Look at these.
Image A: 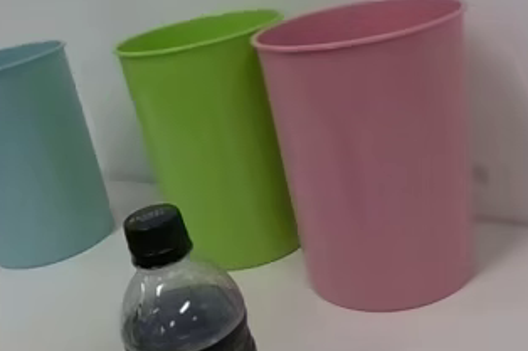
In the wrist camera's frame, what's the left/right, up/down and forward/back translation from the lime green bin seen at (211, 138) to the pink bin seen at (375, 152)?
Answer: right: 12.7 centimetres / down: 2.2 centimetres / back: 11.0 centimetres
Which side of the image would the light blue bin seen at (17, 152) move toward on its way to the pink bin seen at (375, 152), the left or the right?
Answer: right
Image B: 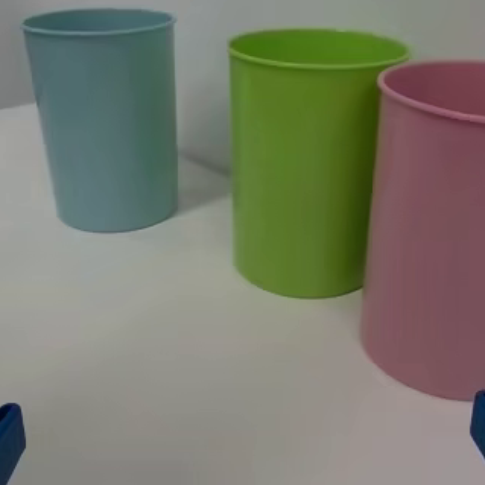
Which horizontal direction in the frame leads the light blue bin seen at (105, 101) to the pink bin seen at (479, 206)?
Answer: right
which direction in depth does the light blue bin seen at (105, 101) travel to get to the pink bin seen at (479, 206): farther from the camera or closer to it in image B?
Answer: closer
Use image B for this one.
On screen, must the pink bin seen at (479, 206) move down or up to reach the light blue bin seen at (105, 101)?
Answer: up
